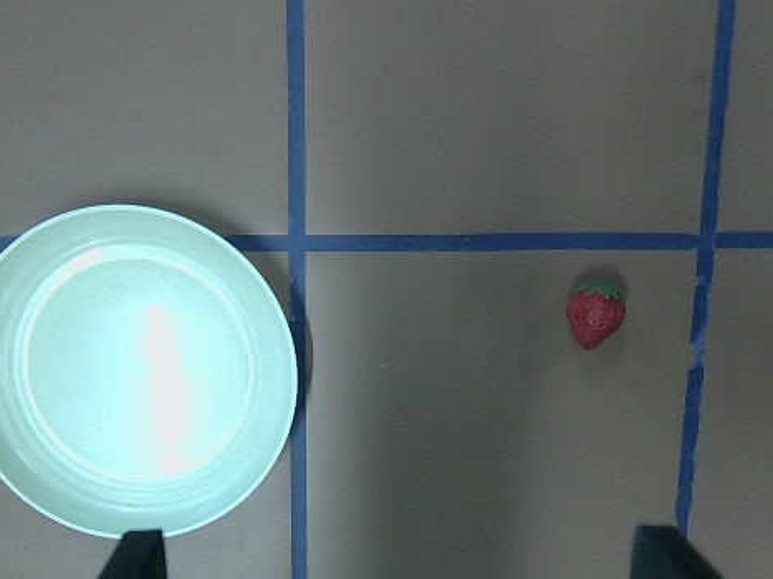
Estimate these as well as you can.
end effector tip to the plate at pixel (126, 368) distance (cm): 34.0
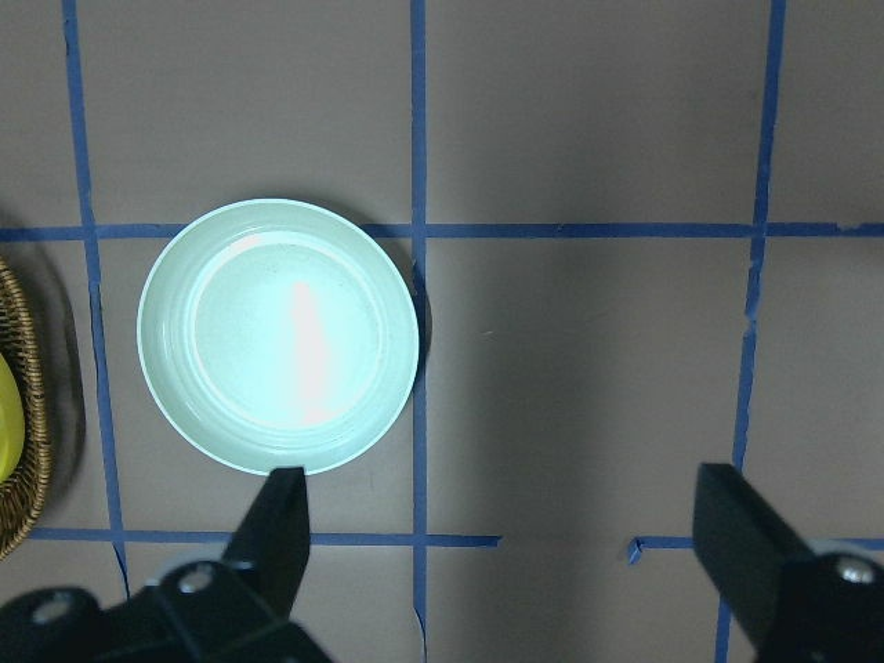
end effector tip to the plate at pixel (278, 325) distance (cm): 34.1
